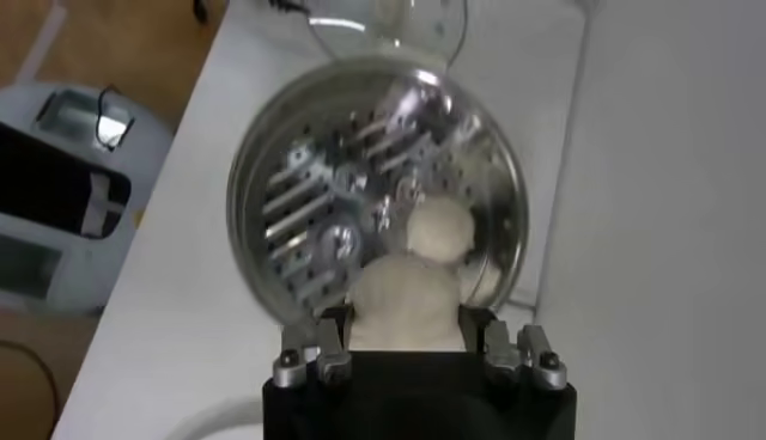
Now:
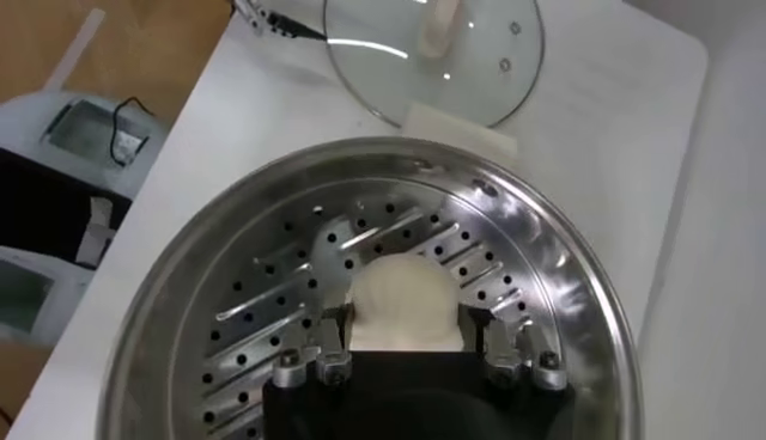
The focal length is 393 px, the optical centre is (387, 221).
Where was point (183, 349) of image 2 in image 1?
[252, 203]
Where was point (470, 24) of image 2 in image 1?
[412, 2]
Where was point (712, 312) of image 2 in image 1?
[591, 188]
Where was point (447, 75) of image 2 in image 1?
[397, 41]
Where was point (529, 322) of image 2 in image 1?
[466, 182]
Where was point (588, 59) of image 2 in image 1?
[500, 23]
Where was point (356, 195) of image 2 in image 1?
[348, 108]
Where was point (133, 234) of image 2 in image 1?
[175, 166]
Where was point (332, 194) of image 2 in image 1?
[333, 108]
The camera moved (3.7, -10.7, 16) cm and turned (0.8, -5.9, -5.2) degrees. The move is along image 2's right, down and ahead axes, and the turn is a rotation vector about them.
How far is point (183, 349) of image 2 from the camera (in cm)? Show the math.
Same point in image 1: (252, 203)
Lens distortion: small
Corrected for the turn = (252, 203) rotated by (-0.8, 5.9, 5.2) degrees = (298, 199)
Disparity in y = 199 - 349 = -150 px
Pixels from centre = 199 - 221 = -22 px
Depth = (focal length * move down - pixels from centre * move ahead) / disparity = (393 * (-10.7) - (-22) * 16) / (-150) = (-4205.1 - (-352)) / (-150) = -3853.1 / (-150) = 25.7 cm
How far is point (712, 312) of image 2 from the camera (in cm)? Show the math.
Same point in image 1: (591, 188)
Lens distortion: small
Corrected for the turn = (591, 188) rotated by (-0.8, 5.9, 5.2) degrees = (647, 213)
Disparity in y = 213 - 312 = -99 px
Pixels from centre = 213 - 221 = -8 px
Depth = (focal length * move down - pixels from centre * move ahead) / disparity = (393 * (-10.7) - (-8) * 16) / (-99) = (-4205.1 - (-128)) / (-99) = -4077.1 / (-99) = 41.2 cm
